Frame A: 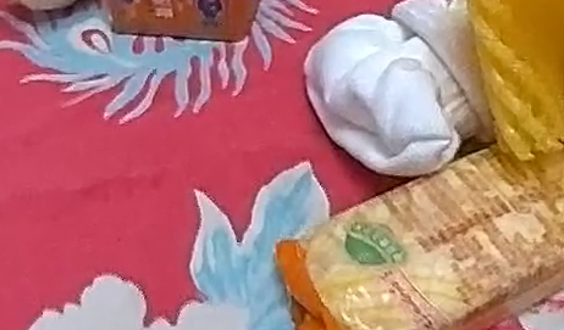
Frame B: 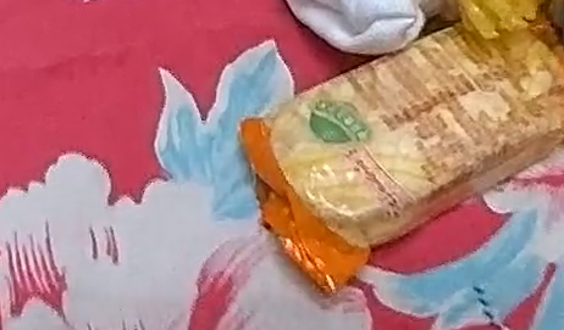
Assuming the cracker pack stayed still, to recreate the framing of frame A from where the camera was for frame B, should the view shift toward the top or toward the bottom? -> toward the top
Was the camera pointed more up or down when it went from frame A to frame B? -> down
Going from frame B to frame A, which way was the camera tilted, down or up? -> up
